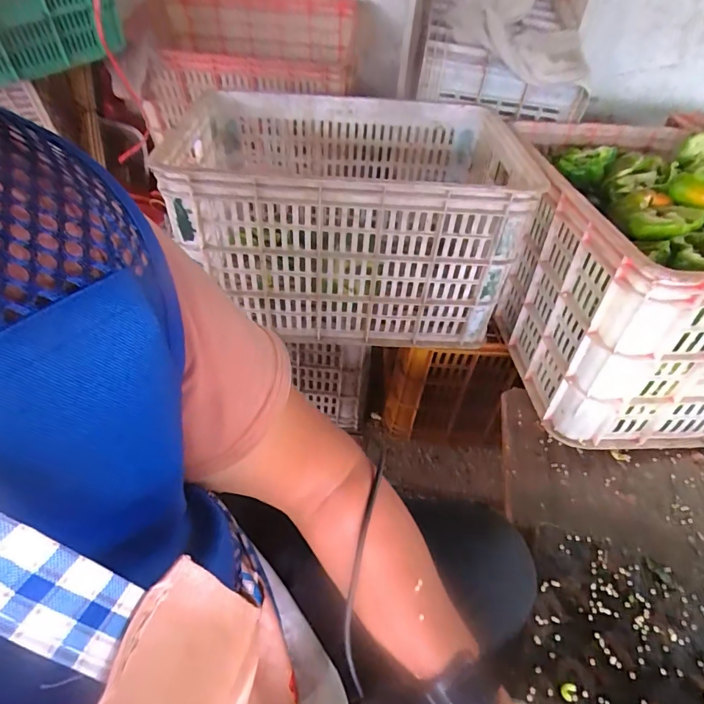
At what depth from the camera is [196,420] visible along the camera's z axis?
8.84 inches

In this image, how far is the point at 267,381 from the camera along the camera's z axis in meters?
0.26

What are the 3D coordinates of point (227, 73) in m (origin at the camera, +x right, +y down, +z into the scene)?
(-0.258, -0.577, 0.908)

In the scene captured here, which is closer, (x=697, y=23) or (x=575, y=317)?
(x=575, y=317)

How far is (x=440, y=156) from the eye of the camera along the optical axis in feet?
2.77

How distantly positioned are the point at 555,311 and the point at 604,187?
240 millimetres

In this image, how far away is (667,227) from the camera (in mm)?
509

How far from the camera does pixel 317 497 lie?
329 mm

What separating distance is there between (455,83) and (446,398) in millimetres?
576

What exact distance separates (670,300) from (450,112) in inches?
21.64

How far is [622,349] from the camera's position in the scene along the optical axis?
1.630 feet

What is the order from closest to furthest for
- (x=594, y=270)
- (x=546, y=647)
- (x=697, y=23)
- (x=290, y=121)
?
(x=546, y=647)
(x=594, y=270)
(x=290, y=121)
(x=697, y=23)

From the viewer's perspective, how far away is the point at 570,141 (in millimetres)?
791

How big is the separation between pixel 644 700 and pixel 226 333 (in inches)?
20.41

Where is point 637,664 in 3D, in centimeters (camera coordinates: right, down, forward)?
(28.5, 31.2, 43.6)

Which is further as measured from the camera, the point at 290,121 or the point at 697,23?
the point at 697,23

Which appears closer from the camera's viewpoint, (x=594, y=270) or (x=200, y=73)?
(x=594, y=270)

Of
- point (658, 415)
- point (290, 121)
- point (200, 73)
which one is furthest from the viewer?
point (200, 73)

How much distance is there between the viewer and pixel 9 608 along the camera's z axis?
0.386 ft

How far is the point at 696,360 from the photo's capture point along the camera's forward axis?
1.647 feet

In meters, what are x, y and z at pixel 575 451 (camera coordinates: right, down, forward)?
(0.313, 0.139, 0.612)

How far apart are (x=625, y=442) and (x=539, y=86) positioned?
2.025 feet

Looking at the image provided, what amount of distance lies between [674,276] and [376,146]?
1.899 feet
